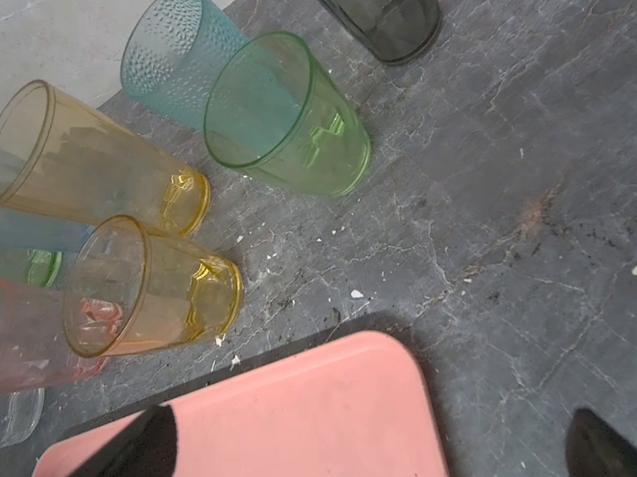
Report fingertip-to-tall green tumbler located at (296,135) range. A rough figure will do. My estimate: 150mm.
